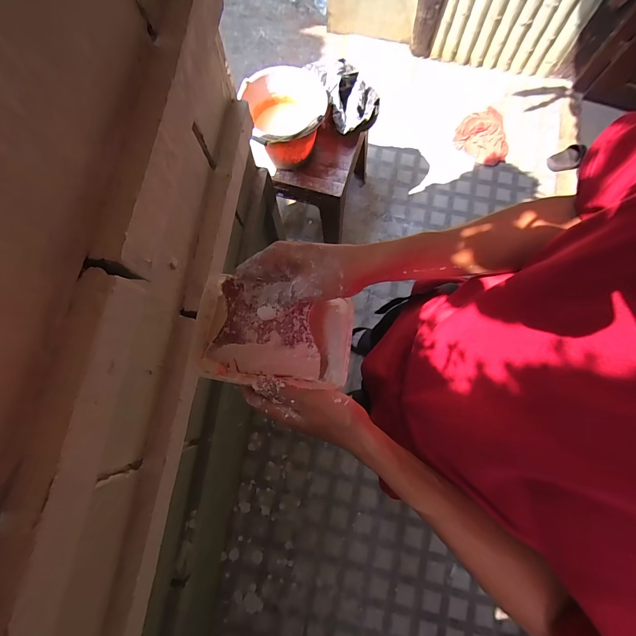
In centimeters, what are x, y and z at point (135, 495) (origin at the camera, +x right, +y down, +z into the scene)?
(-31.9, 31.1, 58.0)

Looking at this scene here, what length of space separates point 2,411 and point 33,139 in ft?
0.84

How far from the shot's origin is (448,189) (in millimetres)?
1650

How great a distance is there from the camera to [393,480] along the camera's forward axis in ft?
1.04

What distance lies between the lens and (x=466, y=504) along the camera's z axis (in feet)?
1.03

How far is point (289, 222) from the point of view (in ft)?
5.08

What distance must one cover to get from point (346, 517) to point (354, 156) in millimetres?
1369

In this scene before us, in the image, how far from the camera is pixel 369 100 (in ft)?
3.69

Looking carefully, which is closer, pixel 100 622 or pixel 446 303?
pixel 446 303

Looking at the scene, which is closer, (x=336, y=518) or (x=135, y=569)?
(x=135, y=569)

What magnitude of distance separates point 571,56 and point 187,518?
243.7 cm

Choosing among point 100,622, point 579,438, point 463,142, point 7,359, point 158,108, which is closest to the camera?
point 579,438

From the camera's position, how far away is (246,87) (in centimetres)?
97.7

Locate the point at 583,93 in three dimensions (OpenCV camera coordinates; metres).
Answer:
(1.352, -1.146, 1.692)

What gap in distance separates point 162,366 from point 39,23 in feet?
1.59

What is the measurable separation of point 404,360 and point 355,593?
1259mm

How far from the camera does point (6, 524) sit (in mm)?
331

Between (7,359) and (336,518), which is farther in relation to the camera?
(336,518)

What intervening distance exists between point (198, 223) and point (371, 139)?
209.3 centimetres

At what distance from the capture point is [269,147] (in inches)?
39.66

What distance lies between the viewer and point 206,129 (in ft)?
2.13

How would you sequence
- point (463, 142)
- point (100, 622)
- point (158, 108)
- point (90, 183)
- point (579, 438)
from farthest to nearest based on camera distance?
point (463, 142) > point (100, 622) > point (158, 108) > point (90, 183) > point (579, 438)

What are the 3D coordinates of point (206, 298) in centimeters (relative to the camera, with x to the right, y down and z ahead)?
(-12.3, -2.1, 36.6)
